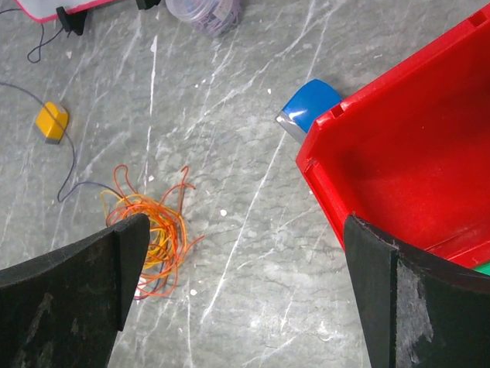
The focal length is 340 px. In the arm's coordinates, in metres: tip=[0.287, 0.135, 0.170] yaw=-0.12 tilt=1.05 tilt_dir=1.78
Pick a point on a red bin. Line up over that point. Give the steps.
Red bin: pixel (466, 151)
Going straight down, the gripper lands at: (330, 218)
Offset right in the image ≈ 0.094 m
Offset up in the image ≈ 0.050 m
Image right, in the arm's axes = (cos(yaw), sin(yaw)) = (cos(-0.12), sin(-0.12)) = (0.993, -0.120)
Image up, in the arm's axes = (-sin(yaw), cos(yaw)) = (0.120, 0.993)
Move = offset right · image right + offset up · image up = 0.094 · (0.993, -0.120) + 0.050 · (0.120, 0.993) = (0.099, 0.038) m
Target = tip + move = (0.287, 0.135) + (0.099, 0.038) = (0.386, 0.173) m
Length of the move = √(0.099² + 0.038²) = 0.106 m
Lined up to begin with (within 0.02 m)? 0.106 ≥ 0.02, so no
